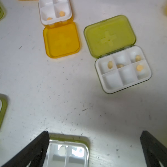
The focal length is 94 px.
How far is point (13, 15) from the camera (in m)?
0.22
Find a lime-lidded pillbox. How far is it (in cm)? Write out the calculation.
Pixel: (117, 53)
Edge pixels: (105, 20), (129, 86)
Apparent size = √((129 − 105)² + (86 − 20)²) = 70 px
True size ≈ 14.8 cm
Distance = focal length × true size / apparent size = 94 × 14.8 / 70 = 19.9 cm
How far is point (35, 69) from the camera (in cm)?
19.5
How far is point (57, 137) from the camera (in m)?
0.17
